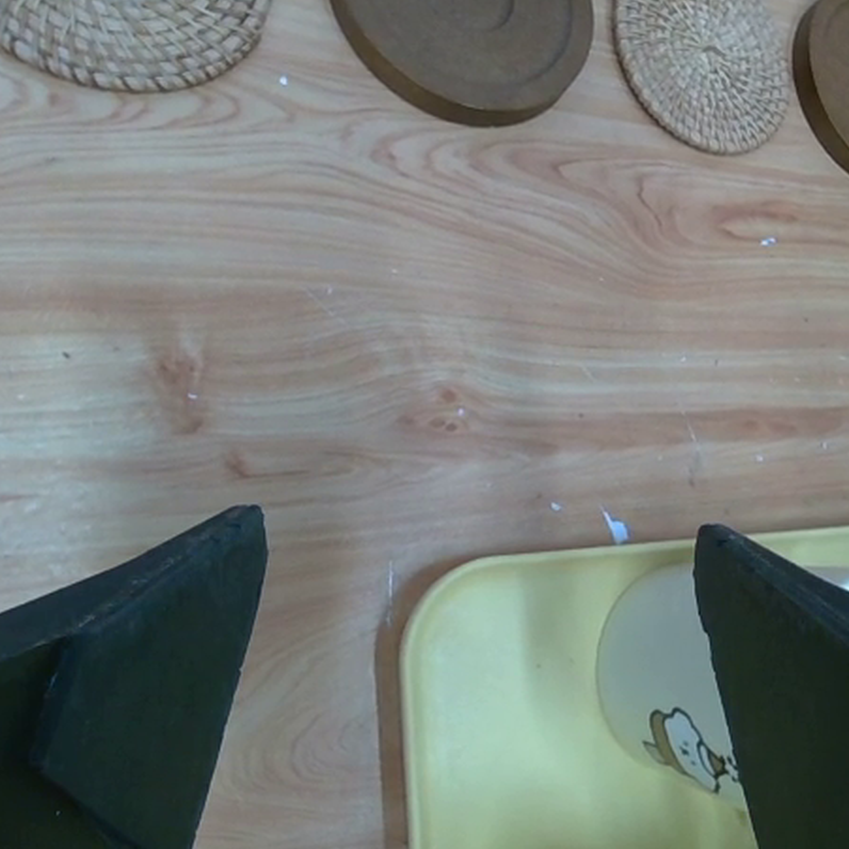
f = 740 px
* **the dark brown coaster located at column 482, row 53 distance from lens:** 28.5 cm
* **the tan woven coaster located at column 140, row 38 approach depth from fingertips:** 17.2 cm
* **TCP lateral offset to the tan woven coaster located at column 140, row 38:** left 11.5 cm
